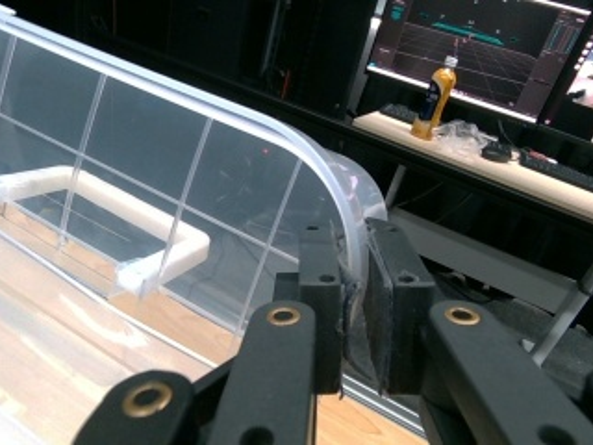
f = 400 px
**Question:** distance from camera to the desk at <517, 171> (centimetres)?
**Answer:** 106.7 centimetres

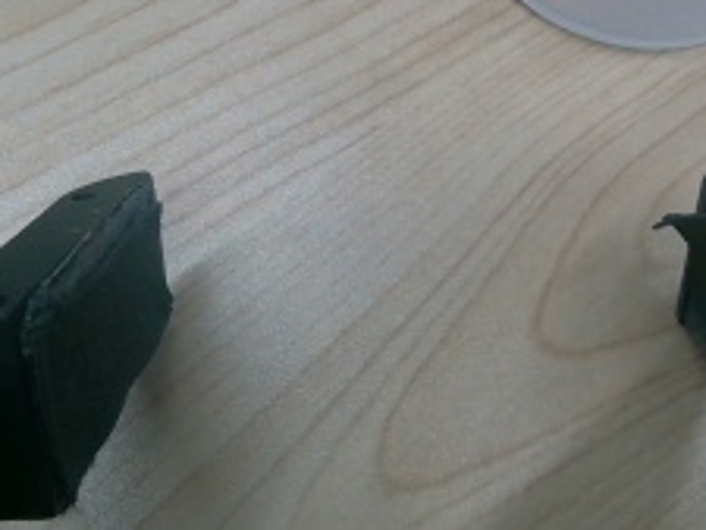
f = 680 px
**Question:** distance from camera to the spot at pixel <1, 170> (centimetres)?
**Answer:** 11.6 centimetres

